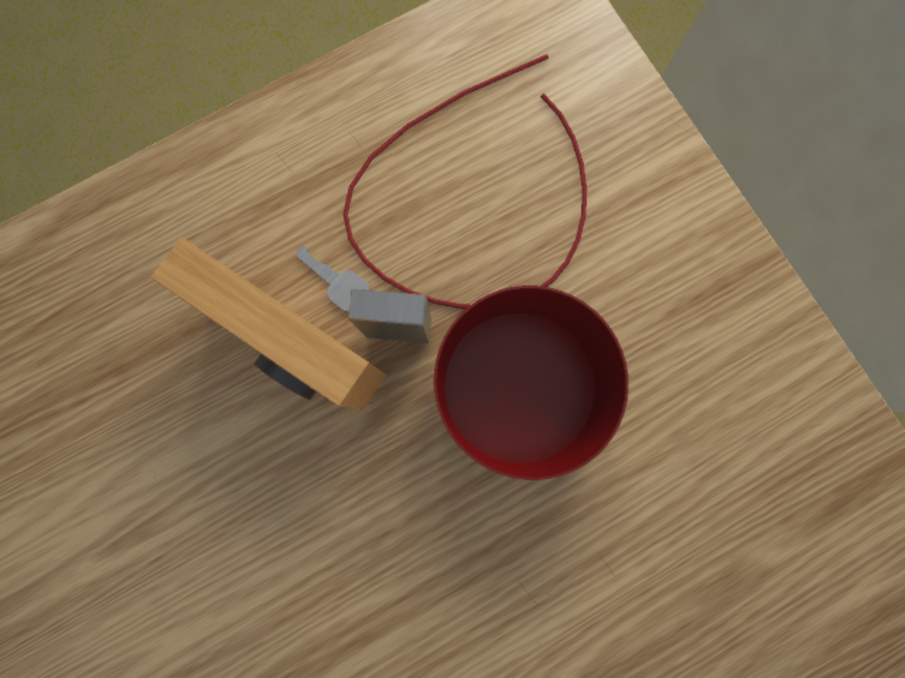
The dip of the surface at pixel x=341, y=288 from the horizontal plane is 0 degrees.
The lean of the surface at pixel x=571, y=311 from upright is 4 degrees.
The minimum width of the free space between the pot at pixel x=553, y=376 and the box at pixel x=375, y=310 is 1.2 cm.
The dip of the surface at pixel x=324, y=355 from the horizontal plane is 0 degrees.
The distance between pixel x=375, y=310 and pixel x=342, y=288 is 7.7 cm.
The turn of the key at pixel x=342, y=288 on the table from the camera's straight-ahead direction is 48 degrees.
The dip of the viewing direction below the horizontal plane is 82 degrees.
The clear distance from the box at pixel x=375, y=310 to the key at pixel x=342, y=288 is 0.8 cm.
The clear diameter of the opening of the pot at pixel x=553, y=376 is 10.3 cm.
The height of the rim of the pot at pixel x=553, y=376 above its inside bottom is 5.5 cm.
